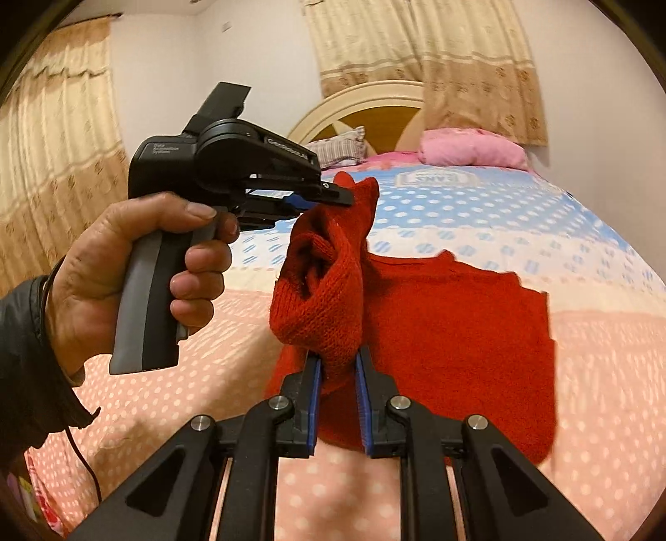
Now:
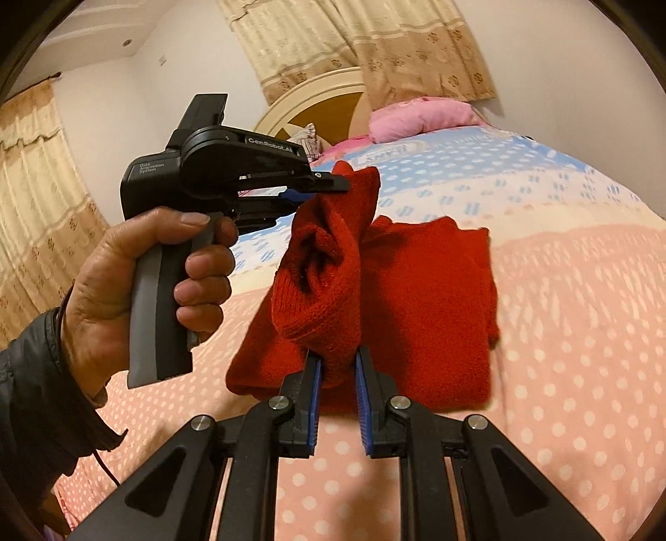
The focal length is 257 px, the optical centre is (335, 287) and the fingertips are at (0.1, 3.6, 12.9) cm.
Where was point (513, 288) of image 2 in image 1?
[564, 358]
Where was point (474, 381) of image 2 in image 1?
[534, 441]
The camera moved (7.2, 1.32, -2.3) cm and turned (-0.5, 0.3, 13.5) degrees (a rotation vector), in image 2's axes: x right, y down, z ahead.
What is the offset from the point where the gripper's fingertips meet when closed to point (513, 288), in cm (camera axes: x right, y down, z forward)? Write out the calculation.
Match in image 1: (564, 358)
Lens distortion: too large to triangulate
Depth by eye ≈ 18.4 cm
Right of the camera ≈ 15.4 cm
Down from the camera ≈ 0.1 cm
Offset = (right, down, depth) − fingertips = (15.4, 0.1, 18.4) − (0.1, 3.6, 12.9) = (15.3, -3.5, 5.5) cm
Would closing now pinch that exact spot? no
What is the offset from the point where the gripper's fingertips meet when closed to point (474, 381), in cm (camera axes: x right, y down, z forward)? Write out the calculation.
Match in image 1: (534, 441)
Lens distortion: too large to triangulate
Depth by eye ≈ 12.6 cm
Right of the camera ≈ 8.1 cm
Down from the camera ≈ 5.5 cm
Offset = (right, down, depth) − fingertips = (8.1, 5.5, 12.6) − (0.1, 3.6, 12.9) = (8.0, 1.9, -0.3) cm
Would closing now pinch that exact spot? no
